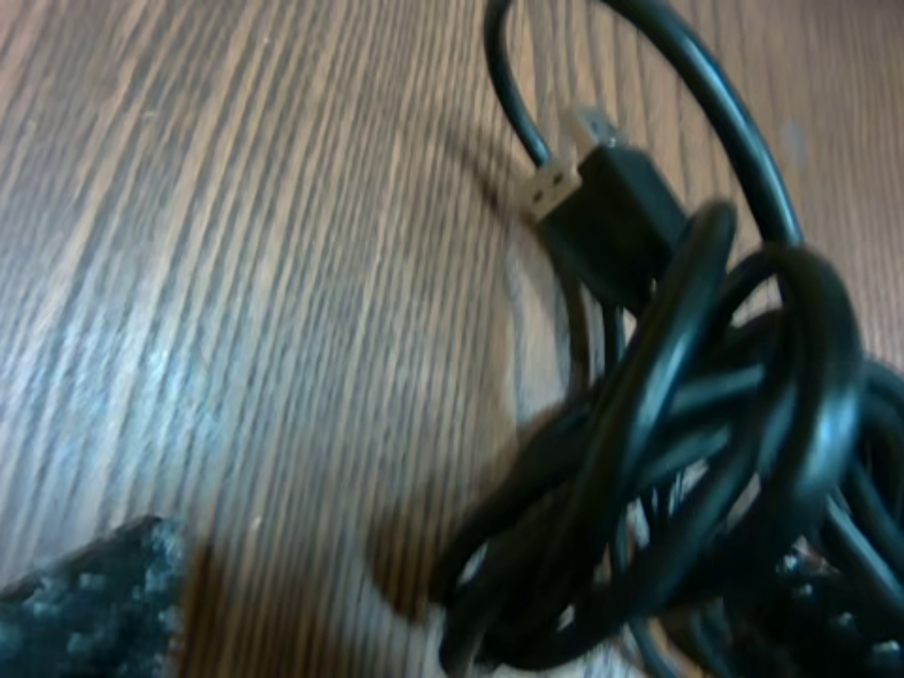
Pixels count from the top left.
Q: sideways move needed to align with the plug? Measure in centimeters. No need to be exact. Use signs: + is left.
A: -3
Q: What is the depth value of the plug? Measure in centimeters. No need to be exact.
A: 12
